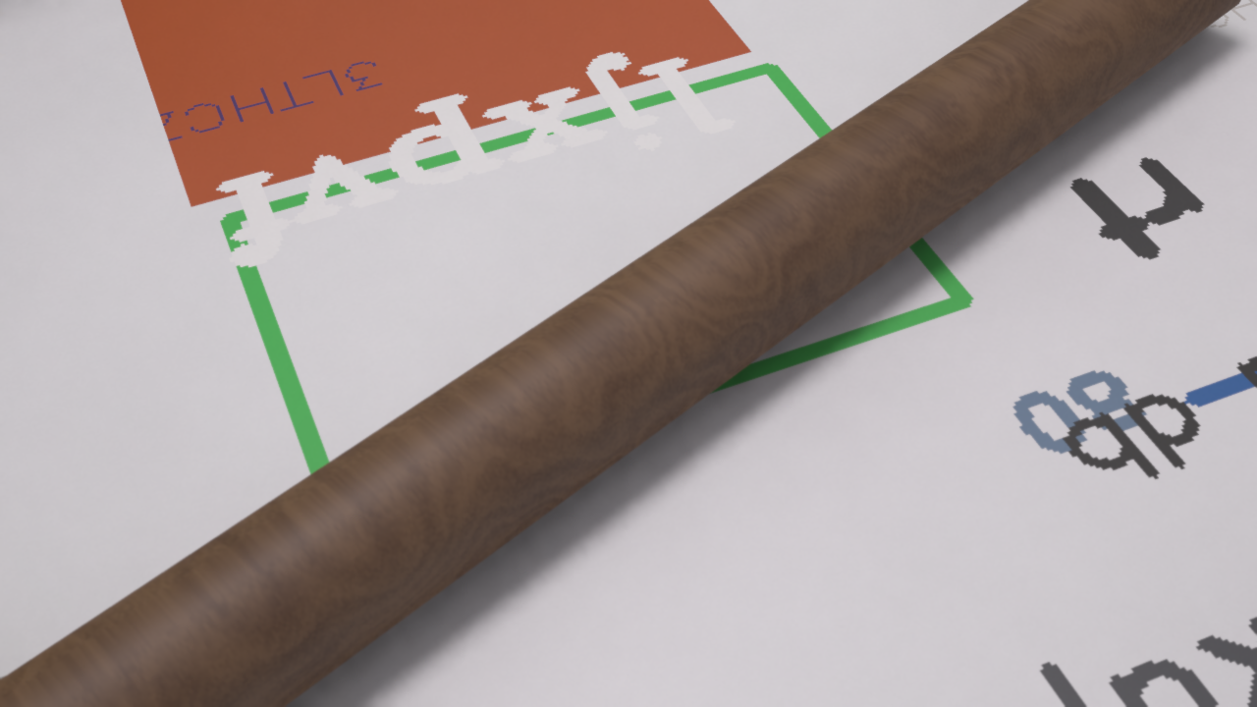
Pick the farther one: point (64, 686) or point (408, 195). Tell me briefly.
Probably point (408, 195).
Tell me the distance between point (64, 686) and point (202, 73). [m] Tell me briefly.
Roughly 0.169 m in a straight line.
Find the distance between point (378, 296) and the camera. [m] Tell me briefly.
Roughly 0.281 m.
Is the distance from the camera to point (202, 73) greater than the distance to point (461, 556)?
yep
